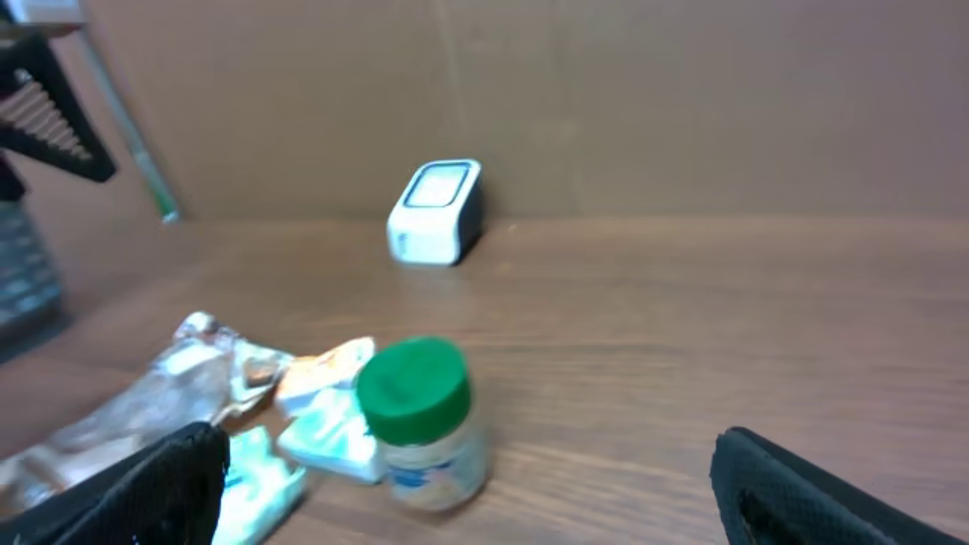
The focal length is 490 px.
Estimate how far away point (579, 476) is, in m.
0.295
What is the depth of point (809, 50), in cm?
46.0
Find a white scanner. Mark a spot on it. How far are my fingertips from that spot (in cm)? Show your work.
Where the fingertips would meet: pixel (479, 450), depth ≈ 9.5 cm
White scanner: pixel (436, 211), depth ≈ 55.9 cm
Ahead = object depth - fingertip depth = 55.9 - 9.5 = 46.4 cm
Right of the fingertips ≈ -4.9 cm
Down from the fingertips ≈ -10.2 cm
Distance = √(ahead² + right² + down²) = √(46.4² + (-4.9)² + (-10.2)²) = 47.8 cm
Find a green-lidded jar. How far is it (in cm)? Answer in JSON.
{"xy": [424, 417], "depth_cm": 25.1}
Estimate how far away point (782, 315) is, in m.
0.389
